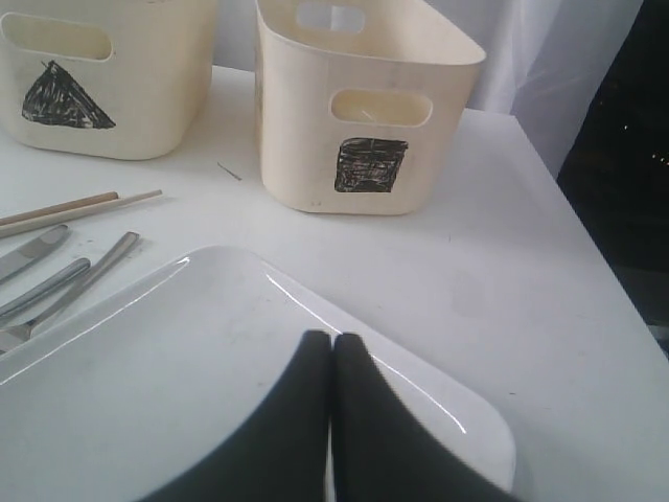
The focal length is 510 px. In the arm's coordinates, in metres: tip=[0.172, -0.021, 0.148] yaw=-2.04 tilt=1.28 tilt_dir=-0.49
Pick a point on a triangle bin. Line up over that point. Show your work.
Triangle bin: at (125, 93)
Going straight down, the gripper lands: below the picture
Gap right in the picture ~ -0.149 m
Gap up in the picture ~ 0.303 m
Picture right, in the arm's axes = (cos(yaw), sin(yaw)) = (cos(-2.04), sin(-2.04)) = (-0.452, -0.892)
Picture up, in the arm's axes = (-sin(yaw), cos(yaw)) = (0.892, -0.452)
Move = gap right * picture right + gap up * picture up = -0.149 * (-0.452, -0.892) + 0.303 * (0.892, -0.452) = (0.338, -0.004) m
Goal = tip + move = (0.172, -0.021) + (0.338, -0.004) = (0.510, -0.025) m
Distance to move = sqrt(0.338**2 + (-0.004)**2) = 0.338 m
Lined up before moving (within 0.02 m)? 0.338 >= 0.02, so no
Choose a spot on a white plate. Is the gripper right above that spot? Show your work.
White plate: at (158, 365)
Going straight down, the gripper lands: below the picture
Gap right in the picture ~ -0.080 m
Gap up in the picture ~ 0.107 m
Picture right, in the arm's axes = (cos(yaw), sin(yaw)) = (cos(-2.04), sin(-2.04)) = (-0.452, -0.892)
Picture up, in the arm's axes = (-sin(yaw), cos(yaw)) = (0.892, -0.452)
Move = gap right * picture right + gap up * picture up = -0.080 * (-0.452, -0.892) + 0.107 * (0.892, -0.452) = (0.132, 0.023) m
Goal = tip + move = (0.172, -0.021) + (0.132, 0.023) = (0.304, 0.002) m
Distance to move = sqrt(0.132**2 + 0.023**2) = 0.134 m
Lined up (within 0.02 m)? 0.134 >= 0.02, so no
